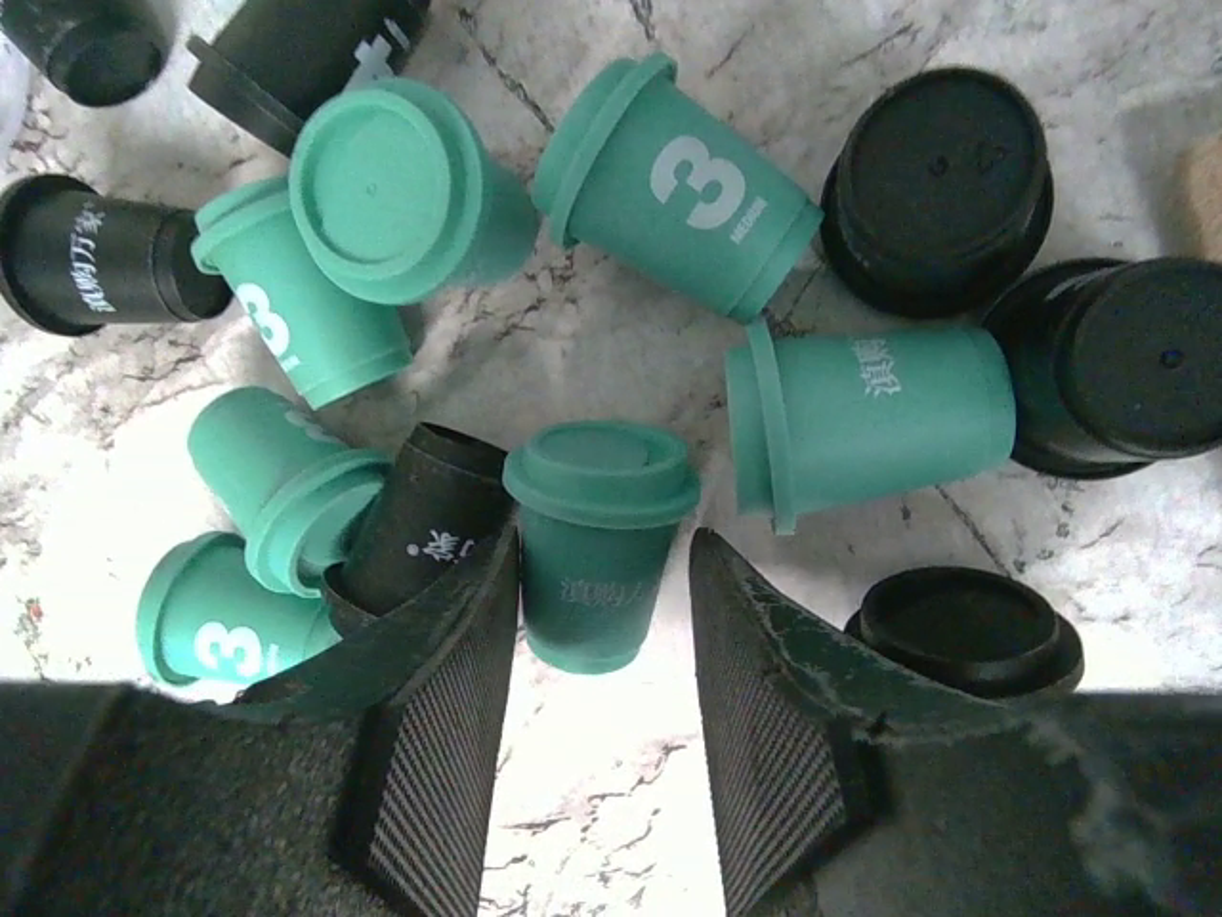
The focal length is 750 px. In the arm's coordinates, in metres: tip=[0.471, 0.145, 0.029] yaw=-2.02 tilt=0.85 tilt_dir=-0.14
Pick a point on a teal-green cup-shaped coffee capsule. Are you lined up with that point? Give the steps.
Teal-green cup-shaped coffee capsule: at (604, 488)
Spot straight below the gripper: (586, 553)
Gap right in the image ≈ 0.012 m
Gap up in the image ≈ 0.016 m
Image right, in the arm's axes = (cos(yaw), sin(yaw)) = (cos(-2.02), sin(-2.02)) = (-0.434, -0.901)
Image up, in the arm's axes = (-sin(yaw), cos(yaw)) = (0.901, -0.434)
Move = gap right * image right + gap up * image up = 0.012 * (-0.434, -0.901) + 0.016 * (0.901, -0.434) = (0.009, -0.018) m
New position = tip + move = (0.471, 0.145) + (0.009, -0.018) = (0.480, 0.127) m
Distance to move = sqrt(0.009^2 + (-0.018)^2) = 0.02012 m
Lined up (within 0.02 m)? 0.02012 >= 0.02, so no
